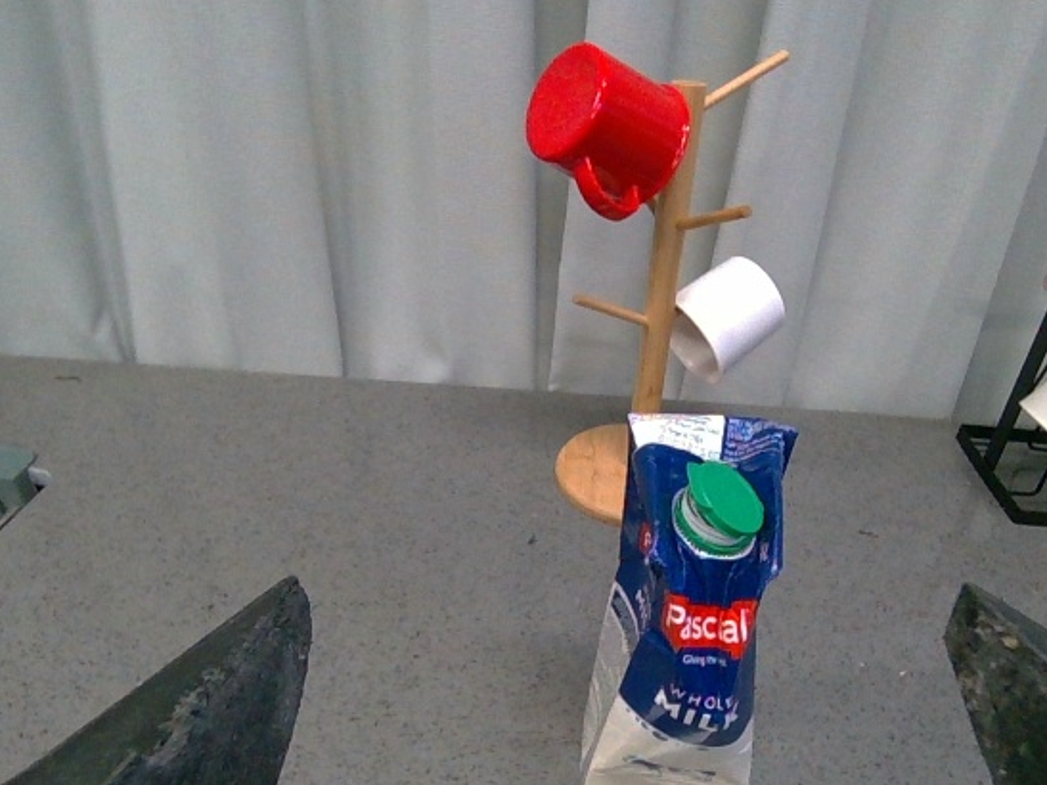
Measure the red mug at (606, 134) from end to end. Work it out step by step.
True size ~ 9.1 cm
Edges: (533, 97), (675, 170)
Size in the image = sqrt((675 - 533)**2 + (170 - 97)**2) = 160 px
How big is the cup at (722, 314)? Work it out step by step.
True size ~ 8.6 cm
Edges: (676, 355), (769, 275)
Size in the image = sqrt((769 - 676)**2 + (355 - 275)**2) = 123 px
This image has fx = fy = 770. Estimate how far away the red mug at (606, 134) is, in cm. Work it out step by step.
Distance = focal length * true size / size in the image = 770 * 9.1 / 160 = 43.8 cm
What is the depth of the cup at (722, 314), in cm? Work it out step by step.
Distance = focal length * true size / size in the image = 770 * 8.6 / 123 = 53.8 cm
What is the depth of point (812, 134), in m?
0.589
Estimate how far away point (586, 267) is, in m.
0.645
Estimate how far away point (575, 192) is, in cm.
61.4
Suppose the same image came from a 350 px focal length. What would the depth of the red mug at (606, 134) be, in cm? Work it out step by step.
Distance = focal length * true size / size in the image = 350 * 9.1 / 160 = 19.9 cm
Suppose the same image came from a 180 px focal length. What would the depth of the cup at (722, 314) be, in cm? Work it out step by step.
Distance = focal length * true size / size in the image = 180 * 8.6 / 123 = 12.6 cm
